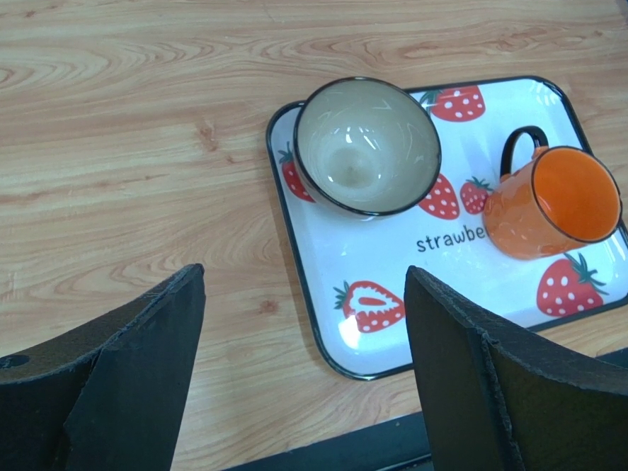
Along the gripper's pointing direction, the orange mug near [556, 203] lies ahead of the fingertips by 22 cm.
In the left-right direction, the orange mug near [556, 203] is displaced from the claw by 24 cm to the right.
